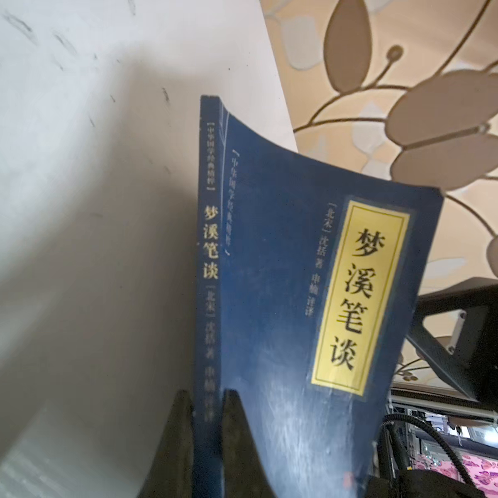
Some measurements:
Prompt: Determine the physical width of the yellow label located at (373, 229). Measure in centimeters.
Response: approximately 3.1 centimeters

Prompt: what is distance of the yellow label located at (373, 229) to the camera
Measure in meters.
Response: approximately 0.153 meters

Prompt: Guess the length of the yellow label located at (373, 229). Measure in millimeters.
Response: approximately 94 millimeters

